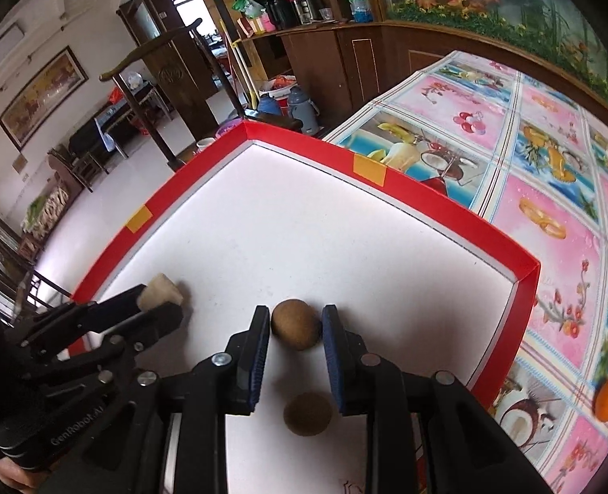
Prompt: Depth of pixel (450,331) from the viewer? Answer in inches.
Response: 4.4 inches

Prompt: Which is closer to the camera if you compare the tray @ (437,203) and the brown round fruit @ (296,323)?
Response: The brown round fruit

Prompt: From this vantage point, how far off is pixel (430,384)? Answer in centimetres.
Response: 6.3 centimetres

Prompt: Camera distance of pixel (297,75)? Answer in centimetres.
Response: 134.1 centimetres

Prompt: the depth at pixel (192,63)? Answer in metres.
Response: 2.454 metres

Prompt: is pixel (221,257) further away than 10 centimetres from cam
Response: Yep

